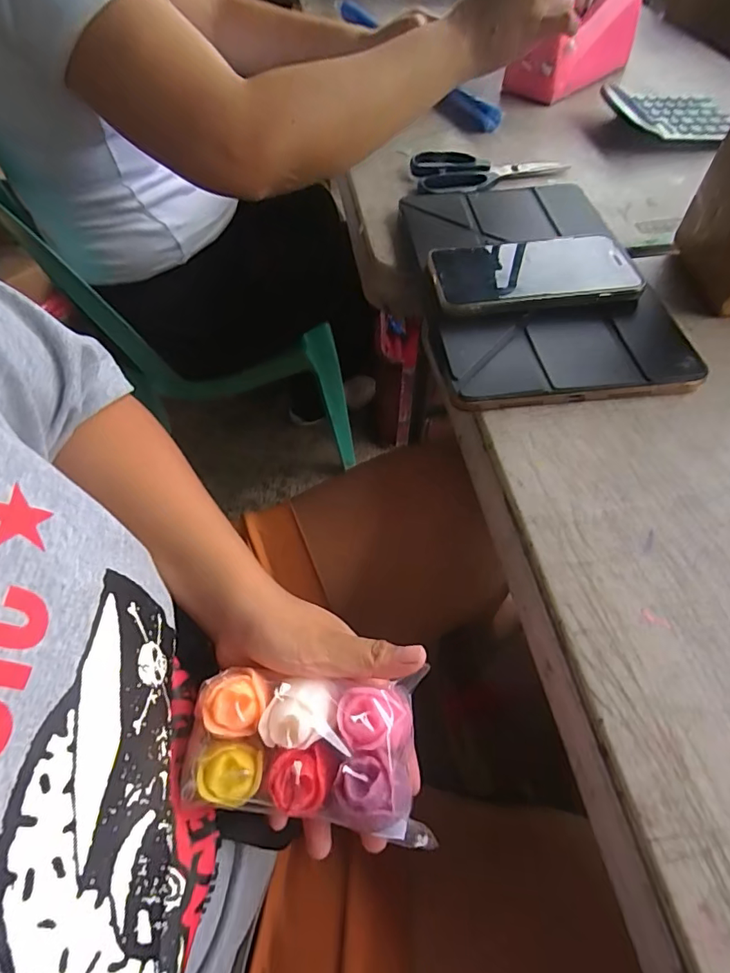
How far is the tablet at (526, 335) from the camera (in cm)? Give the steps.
Endpoints: (432, 350), (699, 352)
Actual size ≈ 22.5 cm
Apparent size = √((699 − 432)² + (352 − 350)²) = 267 px
Focal length ≈ 490 px
Depth = focal length × actual size ÷ apparent size = 490 × 22.5 ÷ 267 = 41.3 cm
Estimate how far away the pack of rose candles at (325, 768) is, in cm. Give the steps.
Endpoints: (183, 759), (416, 757)
Actual size ≈ 11.8 cm
Apparent size = √((416 − 183)² + (759 − 757)²) = 233 px
Depth = focal length × actual size ÷ apparent size = 490 × 11.8 ÷ 233 = 24.8 cm
